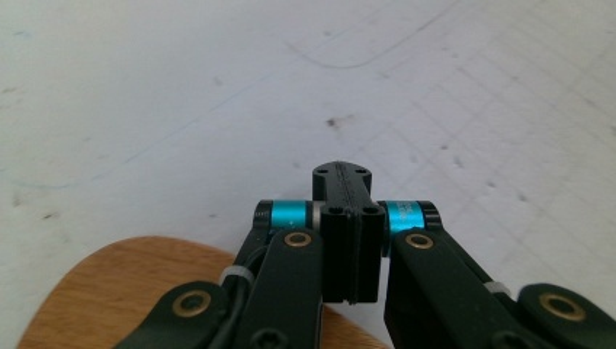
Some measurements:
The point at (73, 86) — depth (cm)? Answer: The point at (73, 86) sits about 14.0 centimeters away.
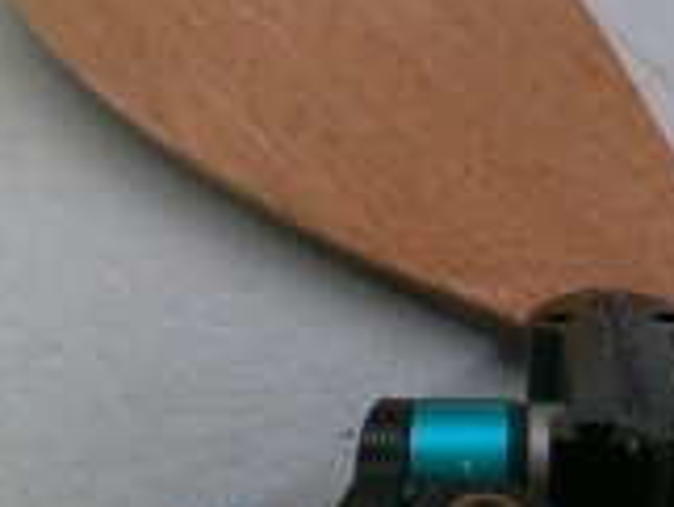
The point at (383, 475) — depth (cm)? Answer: The point at (383, 475) sits about 7.9 centimeters away.
